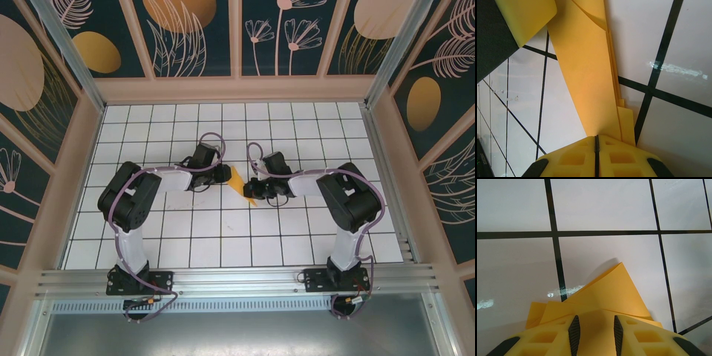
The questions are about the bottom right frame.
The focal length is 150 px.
Of the pair point x=538, y=319 and point x=682, y=284, the one farther out is point x=682, y=284.
Checking point x=701, y=270 against the paper located at x=612, y=290, the farther from the camera turns out to be point x=701, y=270.
Looking through the camera, point x=520, y=248 is about 85 mm away.
By my estimate, point x=633, y=208 is 127 mm from the camera.
